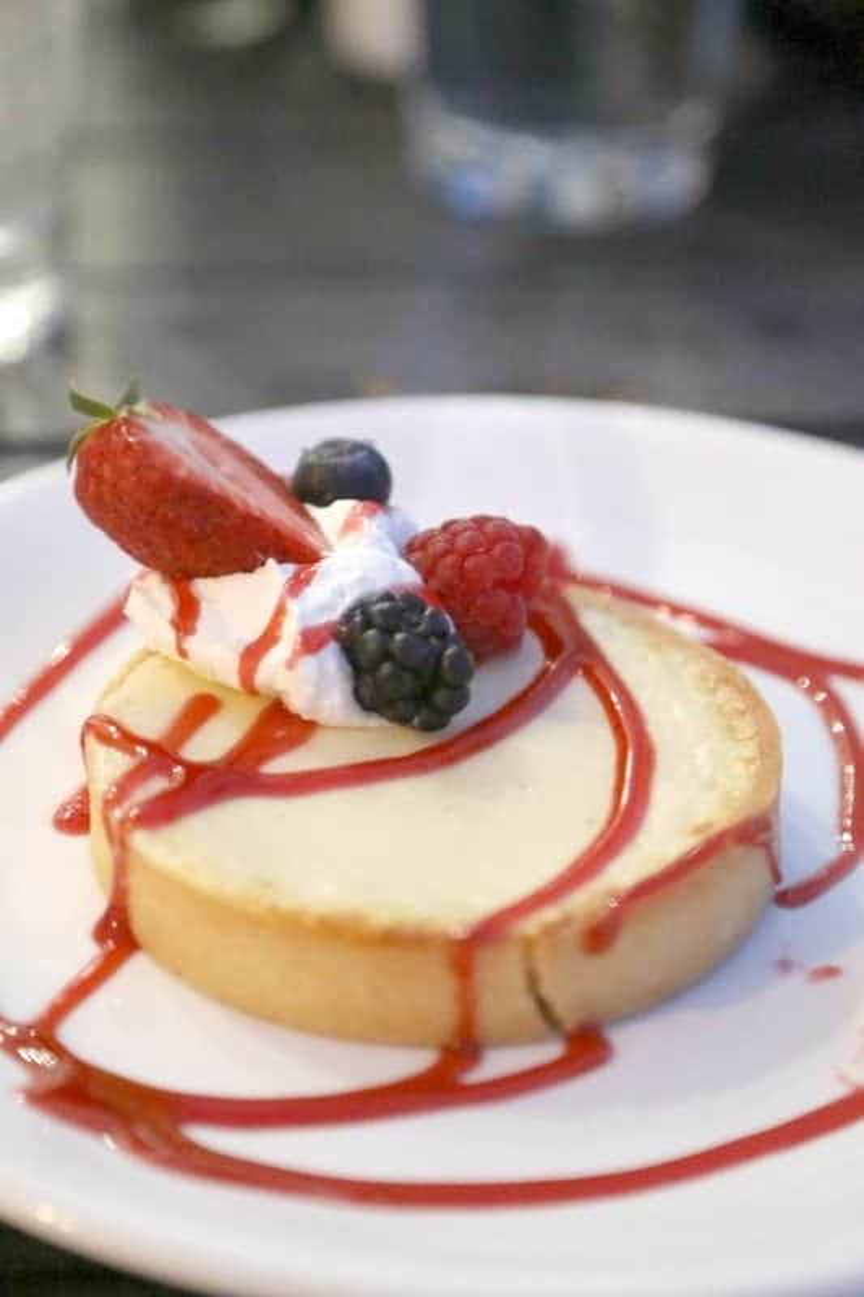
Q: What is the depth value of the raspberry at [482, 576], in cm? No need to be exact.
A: Approximately 43 cm.
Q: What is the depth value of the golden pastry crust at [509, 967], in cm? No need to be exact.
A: Approximately 39 cm.
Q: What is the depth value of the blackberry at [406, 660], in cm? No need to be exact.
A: Approximately 41 cm.
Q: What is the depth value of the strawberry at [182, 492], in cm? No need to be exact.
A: Approximately 43 cm.
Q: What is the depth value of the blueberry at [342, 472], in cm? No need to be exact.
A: Approximately 45 cm.
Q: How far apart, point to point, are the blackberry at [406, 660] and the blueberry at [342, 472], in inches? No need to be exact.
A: Around 2 in.
